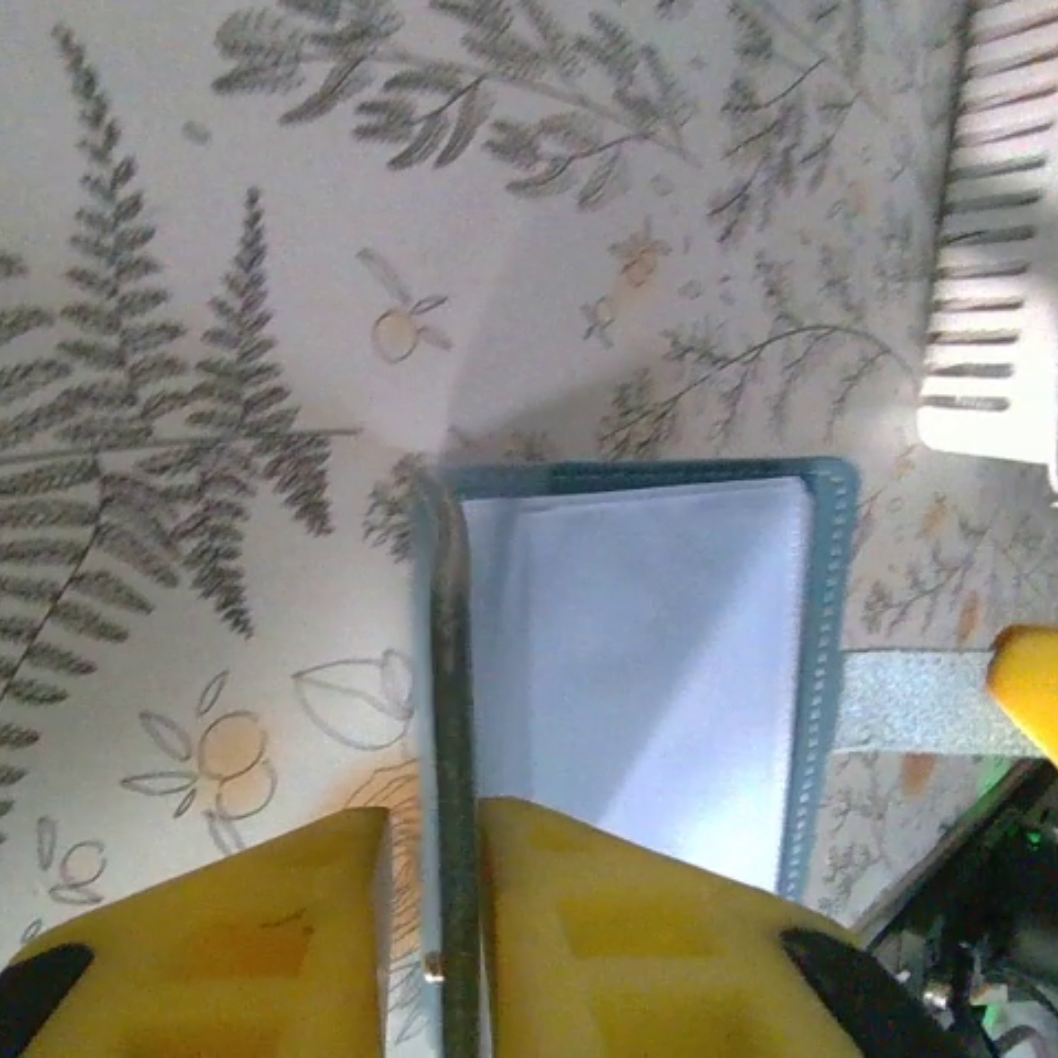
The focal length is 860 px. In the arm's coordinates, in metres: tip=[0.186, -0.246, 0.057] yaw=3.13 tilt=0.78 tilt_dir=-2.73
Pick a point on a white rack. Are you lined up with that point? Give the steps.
White rack: pixel (1017, 386)
Spot straight below the gripper: (236, 734)
Error right in the image: about 0.234 m
Error up in the image: about 0.048 m
Image right, in the arm's axes = (cos(yaw), sin(yaw)) = (cos(3.13), sin(3.13)) = (-1.000, 0.012)
Image up, in the arm's axes = (-sin(yaw), cos(yaw)) = (-0.012, -1.000)
Move = error right * image right + error up * image up = 0.234 * (-1.000, 0.012) + 0.048 * (-0.012, -1.000) = (-0.235, -0.045) m
Goal = tip + move = (0.186, -0.246) + (-0.235, -0.045) = (-0.049, -0.291) m
Distance to move = sqrt((-0.235)^2 + (-0.045)^2) = 0.239 m
Lined up (within 0.02 m)? 0.239 >= 0.02, so no
